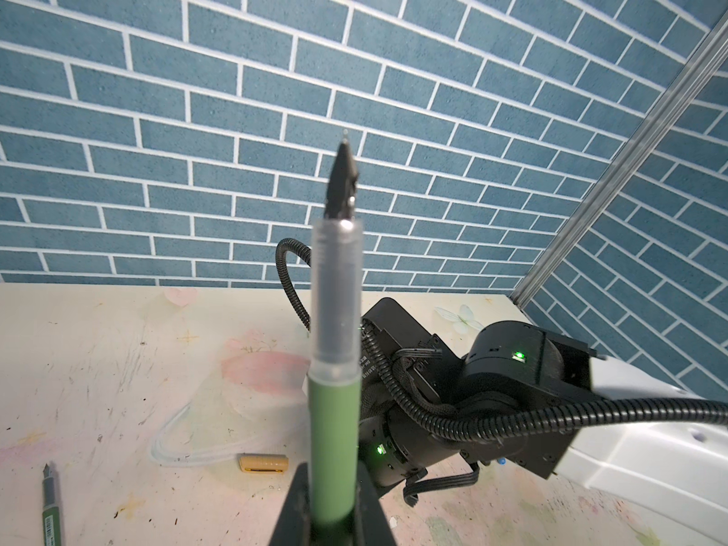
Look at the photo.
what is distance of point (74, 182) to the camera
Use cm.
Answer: 38.0 centimeters from the camera.
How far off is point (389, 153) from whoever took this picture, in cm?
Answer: 52.6 centimeters from the camera.
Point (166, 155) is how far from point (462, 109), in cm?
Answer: It's about 45.3 centimeters.
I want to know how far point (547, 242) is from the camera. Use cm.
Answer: It's about 81.5 centimeters away.
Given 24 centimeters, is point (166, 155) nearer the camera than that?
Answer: no
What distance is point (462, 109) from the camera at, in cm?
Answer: Approximately 53.1 centimeters.
